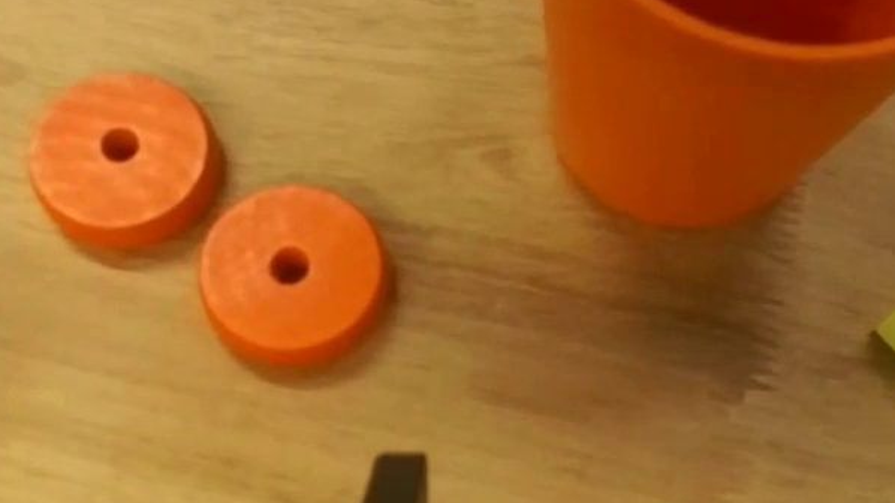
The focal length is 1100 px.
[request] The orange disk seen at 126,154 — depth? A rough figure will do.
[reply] approximately 23cm
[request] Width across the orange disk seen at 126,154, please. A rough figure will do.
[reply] approximately 4cm
